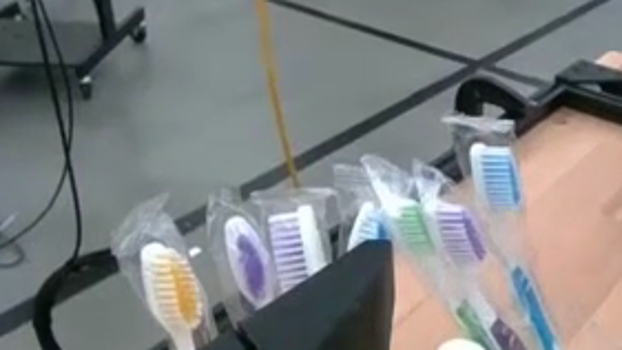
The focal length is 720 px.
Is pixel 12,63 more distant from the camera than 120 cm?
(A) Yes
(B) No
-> (A)
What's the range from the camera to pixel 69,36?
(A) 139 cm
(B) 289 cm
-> (B)
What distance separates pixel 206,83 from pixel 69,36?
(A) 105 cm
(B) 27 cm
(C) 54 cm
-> (C)
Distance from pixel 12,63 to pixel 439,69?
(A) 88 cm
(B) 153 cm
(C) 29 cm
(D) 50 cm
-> (B)
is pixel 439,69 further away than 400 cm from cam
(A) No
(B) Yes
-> (A)
